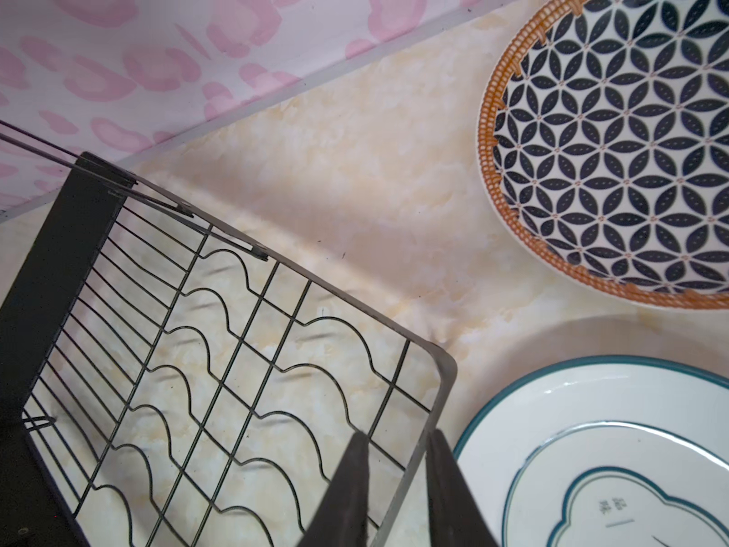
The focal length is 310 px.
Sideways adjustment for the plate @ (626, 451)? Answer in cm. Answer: right 12.5 cm
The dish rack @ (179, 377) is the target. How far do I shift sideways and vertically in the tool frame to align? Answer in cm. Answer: left 19.9 cm; down 11.7 cm
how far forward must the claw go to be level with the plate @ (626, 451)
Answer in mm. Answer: 47 mm
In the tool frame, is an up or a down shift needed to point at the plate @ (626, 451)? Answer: down
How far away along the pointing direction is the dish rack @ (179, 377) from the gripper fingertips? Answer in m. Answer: 0.149 m
